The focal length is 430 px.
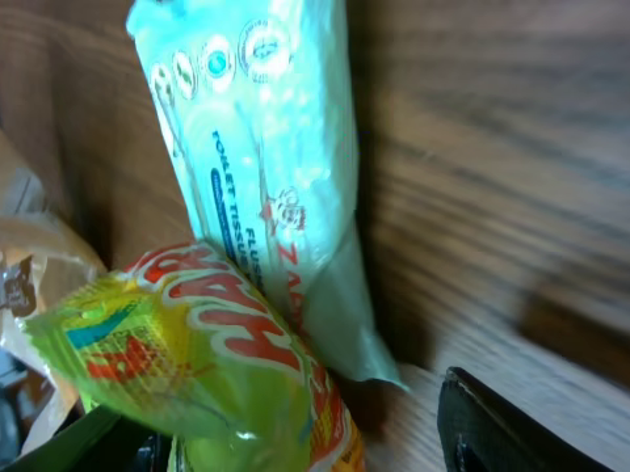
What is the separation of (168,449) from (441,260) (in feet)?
0.26

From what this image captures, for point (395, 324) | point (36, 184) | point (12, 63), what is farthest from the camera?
point (12, 63)

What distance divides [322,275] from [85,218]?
23.7cm

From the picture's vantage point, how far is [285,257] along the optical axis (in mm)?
113

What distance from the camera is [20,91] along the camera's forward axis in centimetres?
32.8

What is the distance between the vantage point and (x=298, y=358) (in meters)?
0.10

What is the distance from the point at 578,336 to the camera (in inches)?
3.80

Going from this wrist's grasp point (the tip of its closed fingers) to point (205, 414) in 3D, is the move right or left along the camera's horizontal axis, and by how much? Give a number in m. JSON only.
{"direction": "left", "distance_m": 0.018}

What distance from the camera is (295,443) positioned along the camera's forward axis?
9.7 cm

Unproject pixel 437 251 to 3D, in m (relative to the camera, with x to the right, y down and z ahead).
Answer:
(0.033, 0.004, 0.116)

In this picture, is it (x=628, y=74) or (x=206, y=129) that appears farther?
(x=206, y=129)

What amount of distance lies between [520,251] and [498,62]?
0.143 ft

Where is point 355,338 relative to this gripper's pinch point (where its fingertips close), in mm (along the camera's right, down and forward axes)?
(13, -6, 24)

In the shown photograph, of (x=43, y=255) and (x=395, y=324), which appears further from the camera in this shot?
(x=43, y=255)

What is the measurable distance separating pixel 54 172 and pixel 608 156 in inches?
13.50

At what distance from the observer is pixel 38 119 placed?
0.31 meters

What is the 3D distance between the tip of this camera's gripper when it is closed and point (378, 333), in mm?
35

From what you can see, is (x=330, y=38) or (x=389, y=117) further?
(x=389, y=117)

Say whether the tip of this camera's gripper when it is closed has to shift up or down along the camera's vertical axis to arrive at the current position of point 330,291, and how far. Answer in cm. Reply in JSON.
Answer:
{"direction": "up", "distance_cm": 2.0}

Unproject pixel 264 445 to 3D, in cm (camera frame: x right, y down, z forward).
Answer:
(-1.0, 4.3, 8.7)

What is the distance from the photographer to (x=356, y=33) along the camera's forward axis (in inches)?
4.64

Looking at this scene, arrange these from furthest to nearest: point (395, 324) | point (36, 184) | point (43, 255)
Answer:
point (36, 184)
point (43, 255)
point (395, 324)

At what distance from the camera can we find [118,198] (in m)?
0.24

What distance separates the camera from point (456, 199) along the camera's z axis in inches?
4.30

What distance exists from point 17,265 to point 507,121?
26.4 cm

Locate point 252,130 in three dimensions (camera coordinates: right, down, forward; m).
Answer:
(-0.016, -0.027, 0.107)
